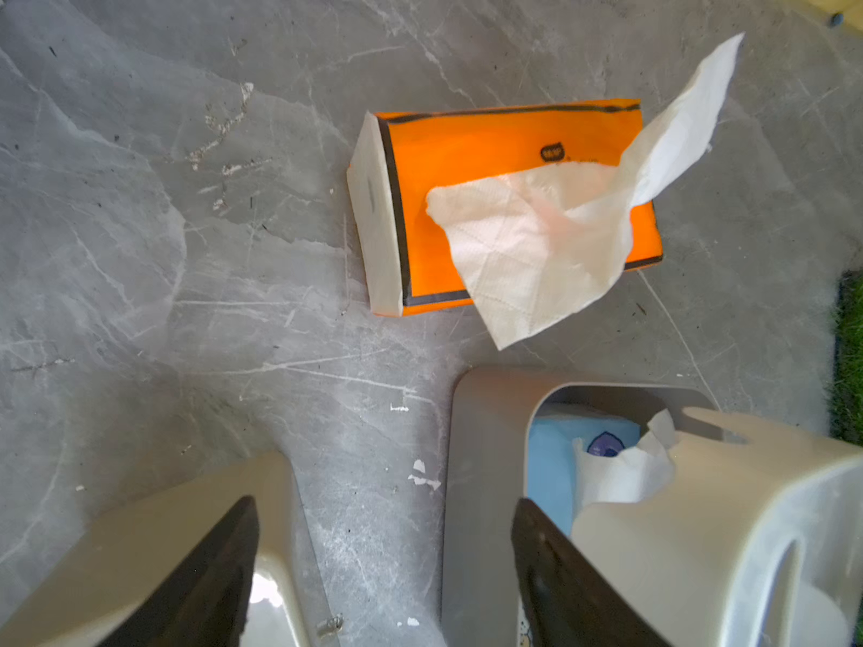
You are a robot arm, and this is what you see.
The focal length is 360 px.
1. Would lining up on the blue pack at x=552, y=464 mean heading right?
yes
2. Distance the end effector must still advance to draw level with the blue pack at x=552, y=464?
7.8 cm
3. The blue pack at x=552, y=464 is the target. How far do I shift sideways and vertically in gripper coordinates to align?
9.3 cm right, 6.8 cm down
